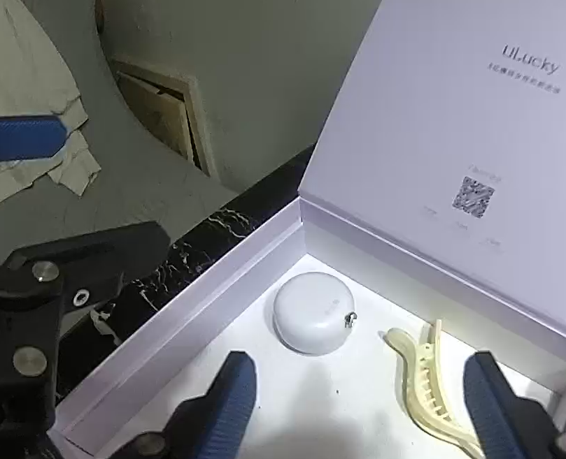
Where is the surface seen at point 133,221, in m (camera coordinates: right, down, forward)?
(-0.292, -0.018, 0.802)

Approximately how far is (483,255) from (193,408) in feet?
0.60

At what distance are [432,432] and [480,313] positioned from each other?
7.5 cm

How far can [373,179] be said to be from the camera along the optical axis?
0.26 metres

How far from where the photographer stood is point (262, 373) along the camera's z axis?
0.856ft

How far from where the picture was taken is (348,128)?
270 millimetres

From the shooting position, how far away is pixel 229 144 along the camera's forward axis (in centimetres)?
85.8

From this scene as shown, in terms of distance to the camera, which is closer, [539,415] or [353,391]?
[539,415]

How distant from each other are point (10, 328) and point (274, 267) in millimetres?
232

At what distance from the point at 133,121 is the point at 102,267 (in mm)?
855

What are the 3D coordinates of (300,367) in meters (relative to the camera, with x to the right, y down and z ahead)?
(0.009, 0.086, 0.260)

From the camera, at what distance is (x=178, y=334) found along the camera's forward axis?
25.2cm

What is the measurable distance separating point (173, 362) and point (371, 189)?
0.543 ft

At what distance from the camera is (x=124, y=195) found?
835 millimetres

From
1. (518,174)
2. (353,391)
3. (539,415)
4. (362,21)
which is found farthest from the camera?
(362,21)

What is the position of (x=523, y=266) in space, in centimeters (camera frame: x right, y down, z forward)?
(12.8, 2.0, 20.5)

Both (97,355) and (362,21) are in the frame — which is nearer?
(97,355)

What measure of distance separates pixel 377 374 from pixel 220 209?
20.4cm

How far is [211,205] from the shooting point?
2.699 ft

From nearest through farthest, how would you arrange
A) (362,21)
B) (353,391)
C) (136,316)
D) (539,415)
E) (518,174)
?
(539,415), (518,174), (353,391), (136,316), (362,21)

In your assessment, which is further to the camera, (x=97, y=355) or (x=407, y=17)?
(x=97, y=355)

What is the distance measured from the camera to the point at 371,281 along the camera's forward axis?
11.31 inches

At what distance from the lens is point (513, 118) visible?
208 millimetres
